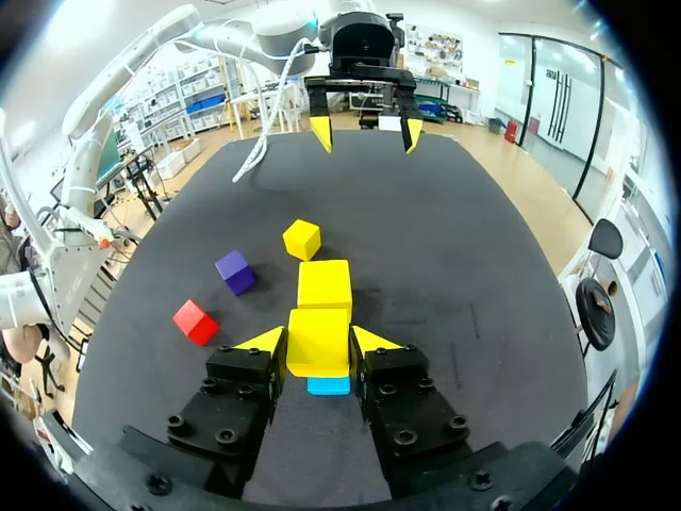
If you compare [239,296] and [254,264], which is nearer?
[239,296]

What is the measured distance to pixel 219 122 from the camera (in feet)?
11.84

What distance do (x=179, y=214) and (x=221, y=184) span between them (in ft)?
0.34

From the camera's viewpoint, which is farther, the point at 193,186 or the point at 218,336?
the point at 193,186

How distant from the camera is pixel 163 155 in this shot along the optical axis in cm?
276.7

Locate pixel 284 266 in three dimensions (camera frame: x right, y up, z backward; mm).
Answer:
(-46, -21, -251)

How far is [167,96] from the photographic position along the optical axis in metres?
2.99

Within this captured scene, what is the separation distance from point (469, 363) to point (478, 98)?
198.81 inches

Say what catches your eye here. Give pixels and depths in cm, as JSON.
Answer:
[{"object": "blue cube", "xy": [327, 384], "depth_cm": 13.8}]

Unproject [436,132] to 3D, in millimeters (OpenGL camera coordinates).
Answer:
(1644, 1706, -2726)

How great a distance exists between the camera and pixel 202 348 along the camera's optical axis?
0.18m

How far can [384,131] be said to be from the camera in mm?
534

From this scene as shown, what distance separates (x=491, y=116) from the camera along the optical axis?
10.240ft

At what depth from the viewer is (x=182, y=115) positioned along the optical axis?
298.0 cm

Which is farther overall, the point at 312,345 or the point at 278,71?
the point at 278,71

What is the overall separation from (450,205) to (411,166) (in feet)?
0.42

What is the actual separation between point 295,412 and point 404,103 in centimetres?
32.7

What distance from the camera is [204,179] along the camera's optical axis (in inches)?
16.85
